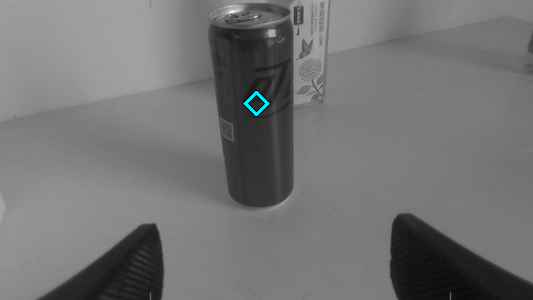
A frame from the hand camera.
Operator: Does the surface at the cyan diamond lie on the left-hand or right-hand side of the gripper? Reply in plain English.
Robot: The side of the gripper that the surface at the cyan diamond is on is the left.
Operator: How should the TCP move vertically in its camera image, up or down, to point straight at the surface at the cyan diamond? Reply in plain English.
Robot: From the wrist cam's viewpoint, getting the tool on the surface at the cyan diamond means going up.
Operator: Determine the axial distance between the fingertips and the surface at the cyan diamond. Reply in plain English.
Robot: Looking down the gripper's axis, the fingertips are behind the surface at the cyan diamond by 6 inches.
